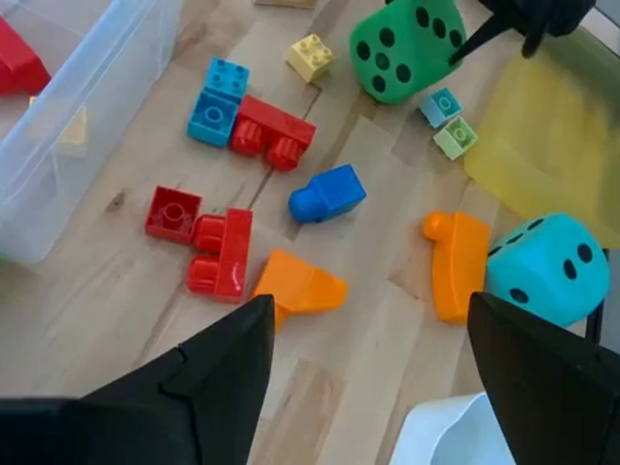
### How far away does the small yellow block near (x=309, y=53) sit from the point where this was shot?
38.8cm.

### How far away does the green block near (x=455, y=140) sit from the point where this was shot?
42.8cm.

### How far away does the orange block near (x=457, y=233) sit from the point where this was shot?
37.3cm.

